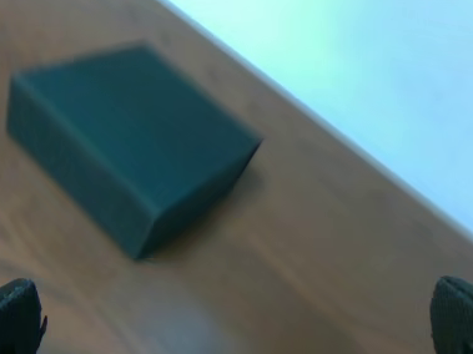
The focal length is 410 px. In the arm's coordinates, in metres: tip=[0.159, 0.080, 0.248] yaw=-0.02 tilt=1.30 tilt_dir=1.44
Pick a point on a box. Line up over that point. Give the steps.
Box: at (129, 137)
Going straight down, the gripper lands: below the picture
Offset right in the picture ≈ -0.034 m
Offset up in the picture ≈ 0.250 m
Picture right, in the arm's axes = (cos(yaw), sin(yaw)) = (cos(-0.02), sin(-0.02)) = (1.000, -0.020)
Picture up, in the arm's axes = (-sin(yaw), cos(yaw)) = (0.020, 1.000)
Move = offset right × picture right + offset up × picture up = -0.034 × (1.000, -0.020) + 0.250 × (0.020, 1.000) = (-0.029, 0.251) m
Target = tip + move = (0.159, 0.080) + (-0.029, 0.251) = (0.130, 0.331) m
Length of the move = √((-0.029)² + 0.251²) = 0.253 m
Lined up before moving (within 0.02 m)? 0.253 ≥ 0.02, so no
